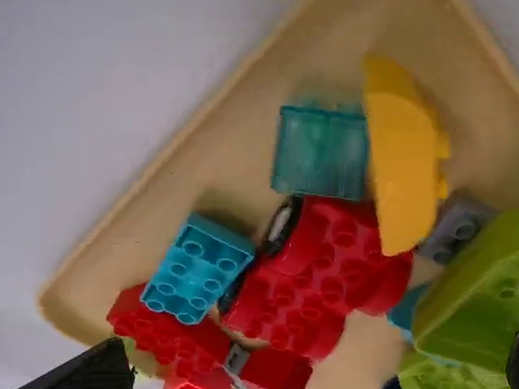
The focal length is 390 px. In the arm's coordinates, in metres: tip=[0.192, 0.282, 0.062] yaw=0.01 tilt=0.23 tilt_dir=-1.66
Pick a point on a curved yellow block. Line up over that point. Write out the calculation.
Curved yellow block: pixel (400, 162)
Where the gripper would land: (321, 197)
Error right in the picture ≈ 0.025 m
Error up in the picture ≈ 0.021 m
Picture right, in the arm's axes = (cos(yaw), sin(yaw)) = (cos(0.01), sin(0.01)) = (1.000, 0.010)
Picture up, in the arm's axes = (-sin(yaw), cos(yaw)) = (-0.010, 1.000)
Move = error right * picture right + error up * picture up = 0.025 * (1.000, 0.010) + 0.021 * (-0.010, 1.000) = (0.025, 0.021) m
Goal = tip + move = (0.192, 0.282) + (0.025, 0.021) = (0.217, 0.303) m
Length of the move = sqrt(0.025^2 + 0.021^2) = 0.033 m
Lined up to begin with (within 0.02 m)? 0.033 >= 0.02, so no
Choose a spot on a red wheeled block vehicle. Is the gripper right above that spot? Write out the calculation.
Red wheeled block vehicle: pixel (318, 270)
Where the gripper would land: (321, 197)
Error right in the picture ≈ -0.001 m
Error up in the picture ≈ -0.037 m
Picture right, in the arm's axes = (cos(yaw), sin(yaw)) = (cos(0.01), sin(0.01)) = (1.000, 0.010)
Picture up, in the arm's axes = (-sin(yaw), cos(yaw)) = (-0.010, 1.000)
Move = error right * picture right + error up * picture up = -0.001 * (1.000, 0.010) + (-0.037) * (-0.010, 1.000) = (-0.001, -0.037) m
Goal = tip + move = (0.192, 0.282) + (-0.001, -0.037) = (0.191, 0.245) m
Length of the move = sqrt((-0.001)^2 + (-0.037)^2) = 0.037 m
Lined up (within 0.02 m)? 0.037 >= 0.02, so no
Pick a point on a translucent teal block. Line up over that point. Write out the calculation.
Translucent teal block: pixel (320, 152)
Where the gripper would land: (321, 197)
Error right in the picture ≈ -0.001 m
Error up in the picture ≈ 0.017 m
Picture right, in the arm's axes = (cos(yaw), sin(yaw)) = (cos(0.01), sin(0.01)) = (1.000, 0.010)
Picture up, in the arm's axes = (-sin(yaw), cos(yaw)) = (-0.010, 1.000)
Move = error right * picture right + error up * picture up = -0.001 * (1.000, 0.010) + 0.017 * (-0.010, 1.000) = (-0.001, 0.017) m
Goal = tip + move = (0.192, 0.282) + (-0.001, 0.017) = (0.191, 0.299) m
Length of the move = sqrt((-0.001)^2 + 0.017^2) = 0.017 m
Lined up to begin with (within 0.02 m)? 0.017 < 0.02, so yes
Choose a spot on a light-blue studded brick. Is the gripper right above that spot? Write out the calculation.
Light-blue studded brick: pixel (197, 268)
Where the gripper would land: (321, 197)
Error right in the picture ≈ -0.057 m
Error up in the picture ≈ -0.044 m
Picture right, in the arm's axes = (cos(yaw), sin(yaw)) = (cos(0.01), sin(0.01)) = (1.000, 0.010)
Picture up, in the arm's axes = (-sin(yaw), cos(yaw)) = (-0.010, 1.000)
Move = error right * picture right + error up * picture up = -0.057 * (1.000, 0.010) + (-0.044) * (-0.010, 1.000) = (-0.057, -0.045) m
Goal = tip + move = (0.192, 0.282) + (-0.057, -0.045) = (0.135, 0.237) m
Length of the move = sqrt((-0.057)^2 + (-0.045)^2) = 0.073 m
Lined up (within 0.02 m)? 0.073 >= 0.02, so no
